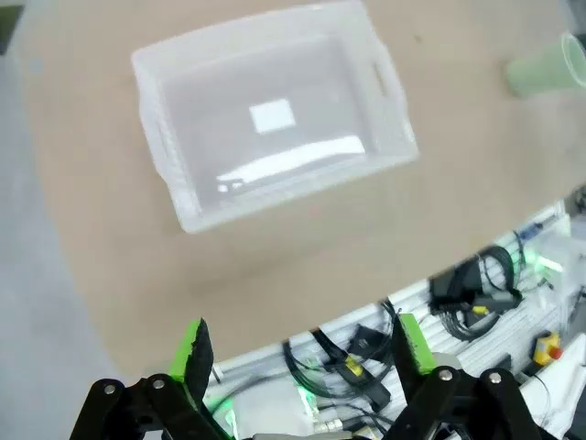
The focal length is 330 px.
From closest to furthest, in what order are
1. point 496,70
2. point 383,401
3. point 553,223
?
point 496,70 < point 383,401 < point 553,223

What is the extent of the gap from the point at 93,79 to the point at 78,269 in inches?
10.20

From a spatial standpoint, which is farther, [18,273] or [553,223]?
[18,273]

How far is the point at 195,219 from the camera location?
353 millimetres

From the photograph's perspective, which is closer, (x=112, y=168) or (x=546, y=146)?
(x=112, y=168)

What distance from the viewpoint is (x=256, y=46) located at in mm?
393

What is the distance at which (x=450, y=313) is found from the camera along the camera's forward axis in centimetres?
65.2

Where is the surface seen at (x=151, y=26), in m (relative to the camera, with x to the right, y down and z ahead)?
(-0.194, -0.272, 0.369)

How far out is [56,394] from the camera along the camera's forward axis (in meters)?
1.04

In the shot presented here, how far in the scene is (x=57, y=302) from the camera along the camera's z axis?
1021 mm

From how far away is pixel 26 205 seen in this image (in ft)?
3.20

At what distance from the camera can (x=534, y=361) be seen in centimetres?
75.2

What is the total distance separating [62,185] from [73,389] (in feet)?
3.87

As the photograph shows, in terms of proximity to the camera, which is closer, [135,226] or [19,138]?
[135,226]

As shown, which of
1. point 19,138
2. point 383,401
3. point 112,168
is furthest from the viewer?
point 19,138

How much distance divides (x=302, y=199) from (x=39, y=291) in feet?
3.89

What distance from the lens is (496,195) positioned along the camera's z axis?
49.7 cm

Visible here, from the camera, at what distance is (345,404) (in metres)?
0.59

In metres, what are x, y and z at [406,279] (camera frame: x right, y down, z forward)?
(0.171, 0.081, 0.475)

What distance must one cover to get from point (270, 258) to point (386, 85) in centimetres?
26.7

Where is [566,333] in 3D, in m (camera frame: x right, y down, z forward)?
(0.914, 0.362, 0.794)

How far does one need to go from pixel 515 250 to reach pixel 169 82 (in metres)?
0.82

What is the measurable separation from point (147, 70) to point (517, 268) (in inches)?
34.33
